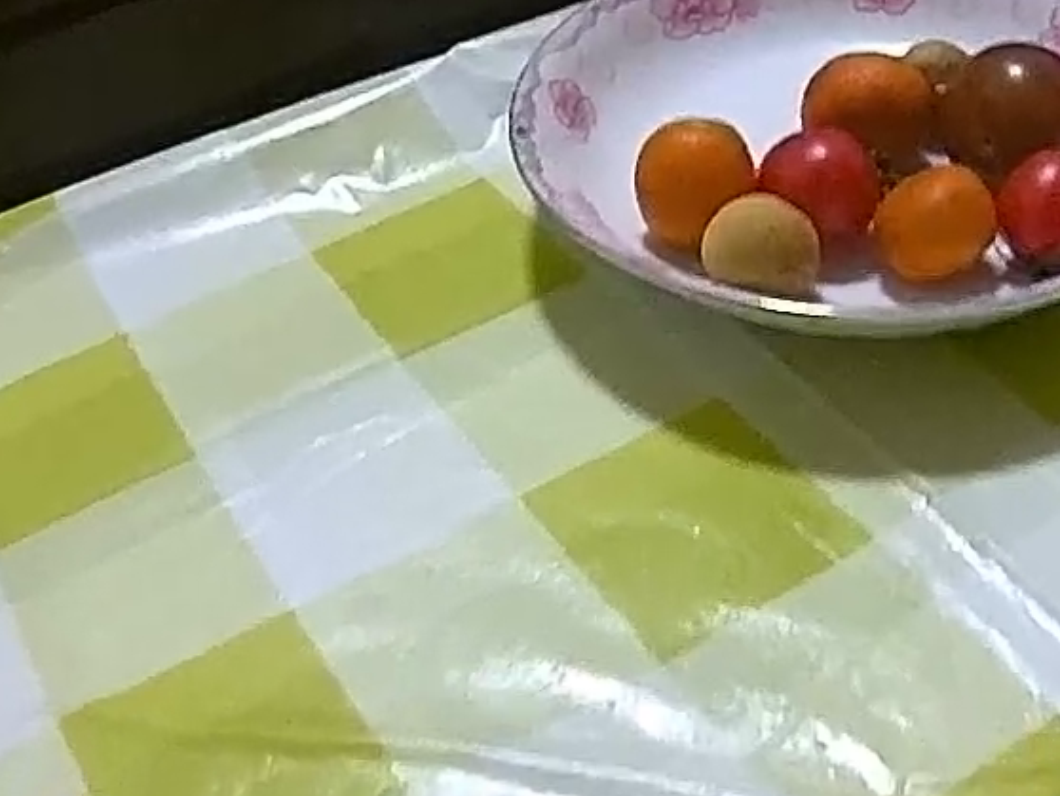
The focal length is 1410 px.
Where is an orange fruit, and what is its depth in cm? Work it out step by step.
Position in the image: (698, 164)
Edge pixels: (644, 222), (736, 129)
Apparent span = √((736 - 644)² + (222 - 129)²) = 131 px
Actual span ≈ 3.3 cm
Distance from the camera = focal length × actual span / apparent span = 1410 × 3.3 / 131 = 35.5 cm
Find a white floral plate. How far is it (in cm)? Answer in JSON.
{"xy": [730, 37], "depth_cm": 41.0}
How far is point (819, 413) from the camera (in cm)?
32.3
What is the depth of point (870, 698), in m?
0.268
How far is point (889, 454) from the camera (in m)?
0.312
